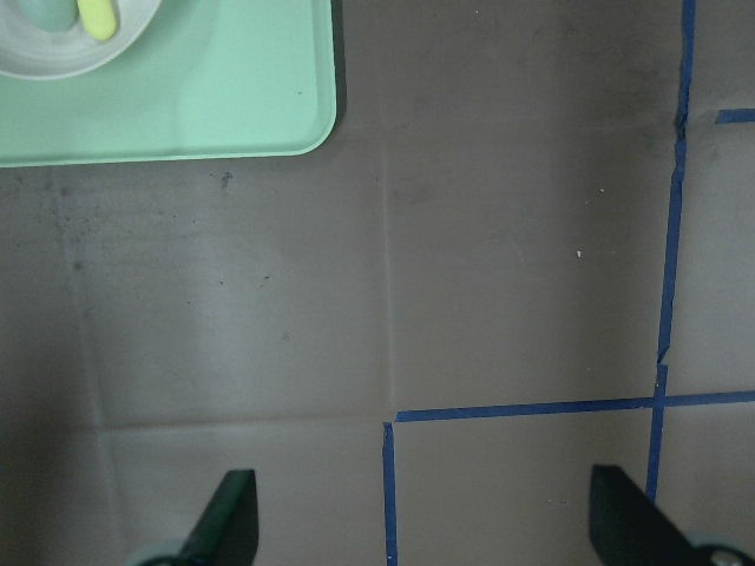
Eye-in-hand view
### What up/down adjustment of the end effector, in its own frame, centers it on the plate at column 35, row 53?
19.9 centimetres up

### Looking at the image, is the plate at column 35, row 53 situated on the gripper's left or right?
left

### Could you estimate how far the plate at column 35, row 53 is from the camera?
39.2 centimetres

